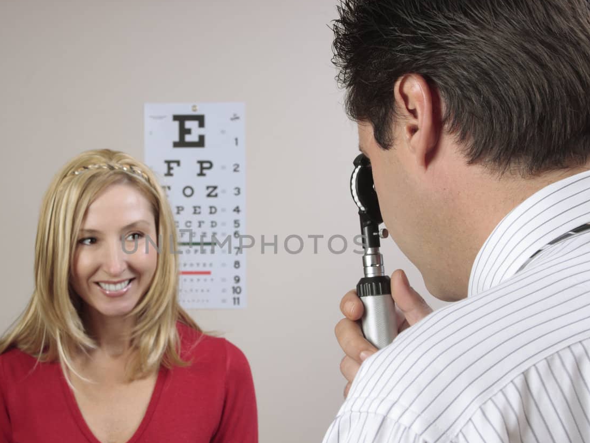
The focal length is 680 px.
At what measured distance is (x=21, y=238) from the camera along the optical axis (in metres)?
2.54

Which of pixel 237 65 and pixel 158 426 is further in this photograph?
pixel 237 65

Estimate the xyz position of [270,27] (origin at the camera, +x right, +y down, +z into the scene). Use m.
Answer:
(-0.10, -0.75, 2.65)

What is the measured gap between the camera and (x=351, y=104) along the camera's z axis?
76cm

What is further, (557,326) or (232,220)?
(232,220)

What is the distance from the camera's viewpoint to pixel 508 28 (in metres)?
0.59

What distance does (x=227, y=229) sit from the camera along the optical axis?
2.63 metres

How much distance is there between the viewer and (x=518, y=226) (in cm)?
53

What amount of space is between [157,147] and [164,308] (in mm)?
1336

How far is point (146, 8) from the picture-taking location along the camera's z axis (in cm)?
260

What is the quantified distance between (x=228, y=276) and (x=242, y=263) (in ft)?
0.24

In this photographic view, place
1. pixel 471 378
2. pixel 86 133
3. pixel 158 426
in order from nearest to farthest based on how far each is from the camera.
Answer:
pixel 471 378 → pixel 158 426 → pixel 86 133

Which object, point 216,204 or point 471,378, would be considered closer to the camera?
point 471,378

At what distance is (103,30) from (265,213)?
37.1 inches

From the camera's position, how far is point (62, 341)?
1334 mm

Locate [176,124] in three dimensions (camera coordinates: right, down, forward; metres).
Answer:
(-0.46, -0.38, 2.61)

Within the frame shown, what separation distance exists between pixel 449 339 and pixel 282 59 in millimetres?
2337

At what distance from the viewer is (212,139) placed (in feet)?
8.61

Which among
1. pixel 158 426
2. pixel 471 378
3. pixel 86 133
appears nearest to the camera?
pixel 471 378

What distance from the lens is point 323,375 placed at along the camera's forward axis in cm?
263

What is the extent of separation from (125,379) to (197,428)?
0.59ft

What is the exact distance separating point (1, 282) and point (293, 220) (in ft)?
3.78

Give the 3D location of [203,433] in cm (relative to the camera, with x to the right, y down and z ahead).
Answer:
(-18, 41, 129)
